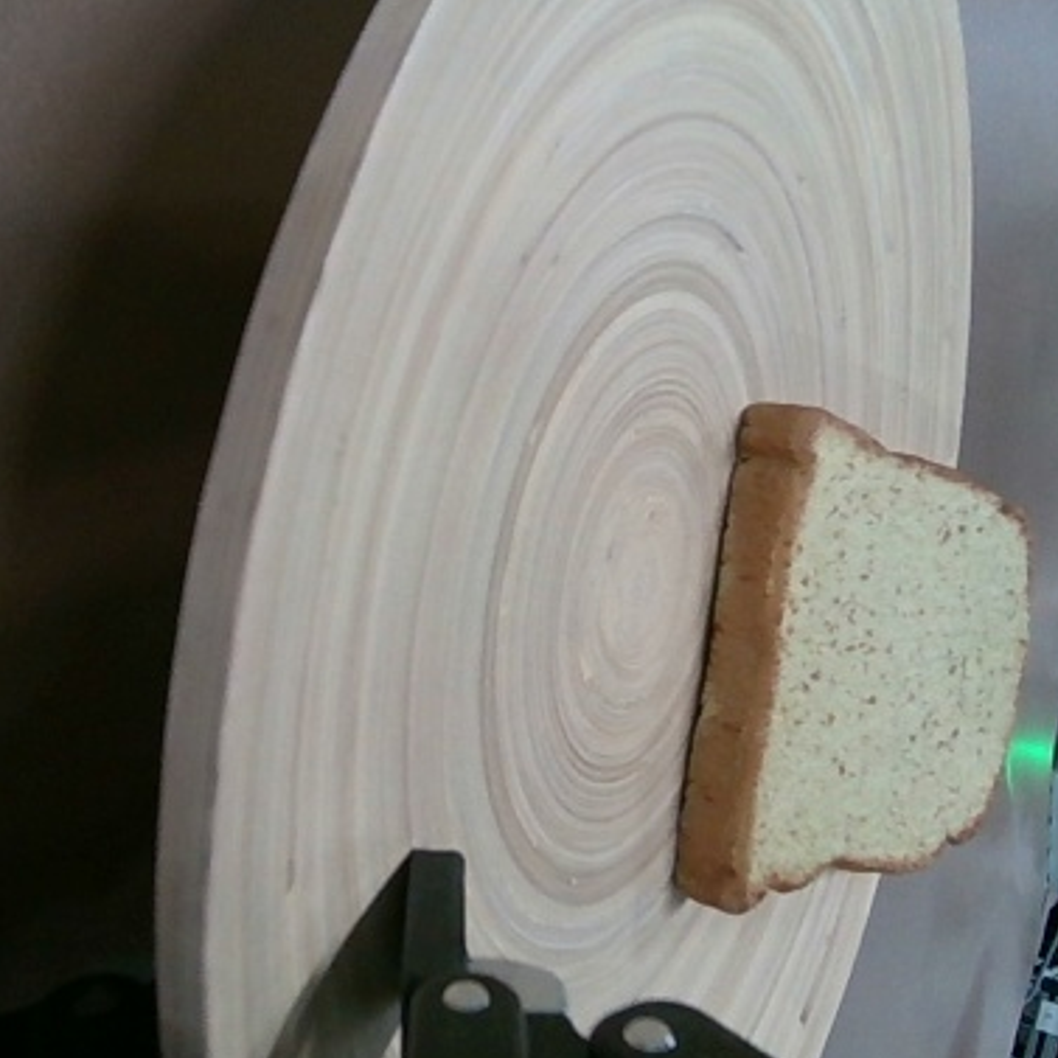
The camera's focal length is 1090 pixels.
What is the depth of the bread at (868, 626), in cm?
26.0
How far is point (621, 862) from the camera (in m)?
0.22
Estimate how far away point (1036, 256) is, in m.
0.71
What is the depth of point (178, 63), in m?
0.13
